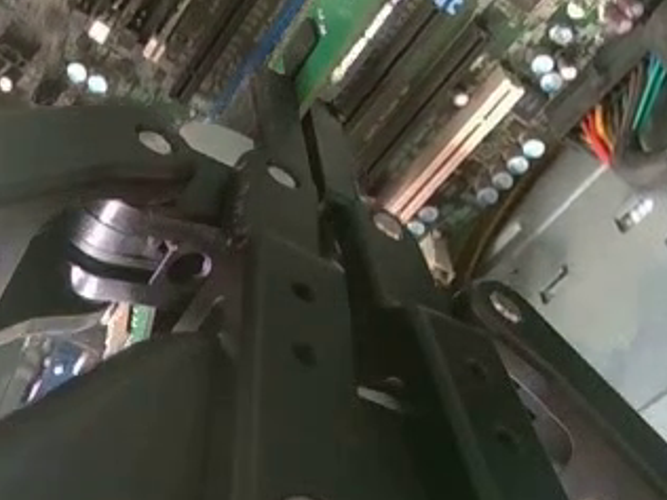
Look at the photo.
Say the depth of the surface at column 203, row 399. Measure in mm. Around 84 millimeters.
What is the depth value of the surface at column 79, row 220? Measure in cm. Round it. About 11 centimeters from the camera.
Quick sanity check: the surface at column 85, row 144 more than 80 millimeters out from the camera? yes
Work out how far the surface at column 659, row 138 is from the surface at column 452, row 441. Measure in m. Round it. My estimate is 0.23 meters.
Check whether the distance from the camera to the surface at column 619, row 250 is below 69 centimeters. yes
